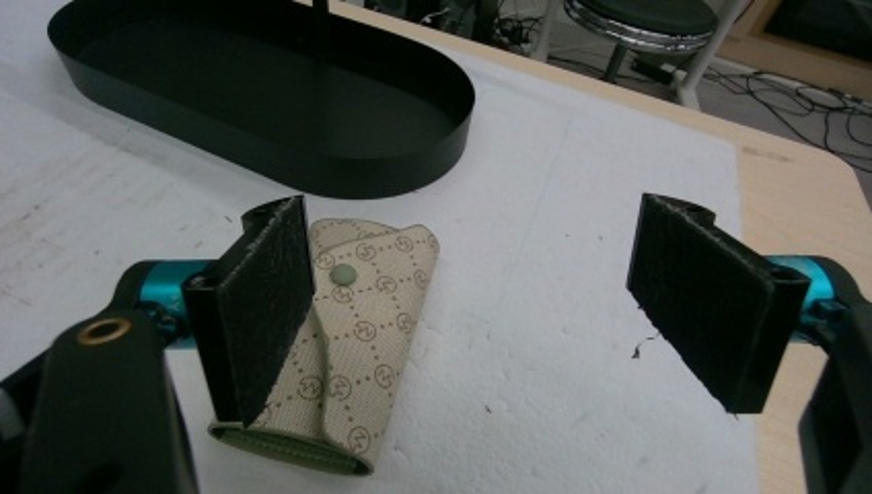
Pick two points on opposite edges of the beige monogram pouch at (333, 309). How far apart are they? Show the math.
True size ≈ 10.2 cm
Edges: (288, 460), (360, 221)
Size in pixels = √((360 − 288)² + (460 − 221)²) = 250 px
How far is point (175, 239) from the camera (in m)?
0.220
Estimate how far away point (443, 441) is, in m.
0.173
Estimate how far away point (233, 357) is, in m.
0.074
